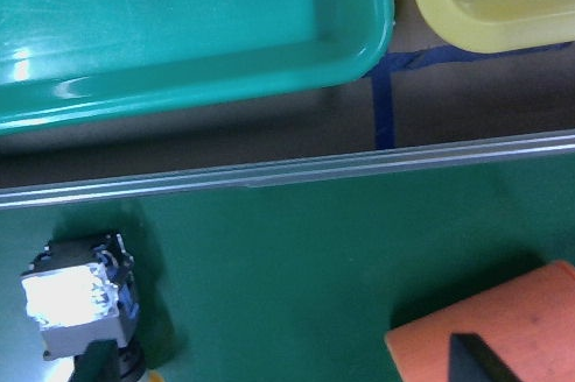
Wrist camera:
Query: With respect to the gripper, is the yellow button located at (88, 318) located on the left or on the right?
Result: Left
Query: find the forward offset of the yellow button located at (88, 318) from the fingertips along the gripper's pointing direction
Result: Approx. 0.059m
